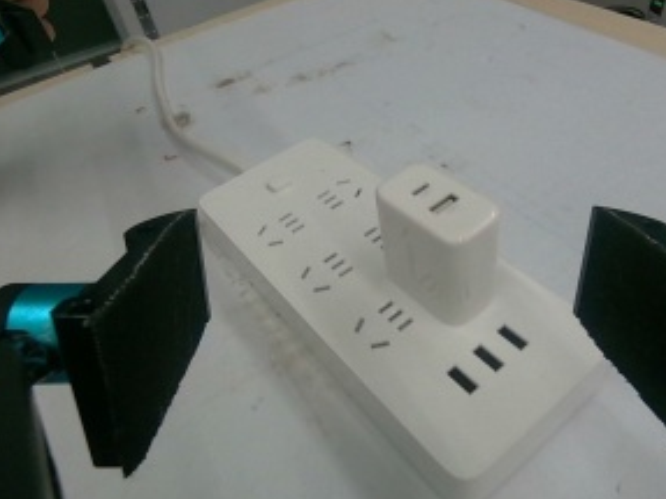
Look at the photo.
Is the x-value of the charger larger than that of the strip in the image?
yes

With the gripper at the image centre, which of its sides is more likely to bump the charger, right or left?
right

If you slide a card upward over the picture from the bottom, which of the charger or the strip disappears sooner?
the strip

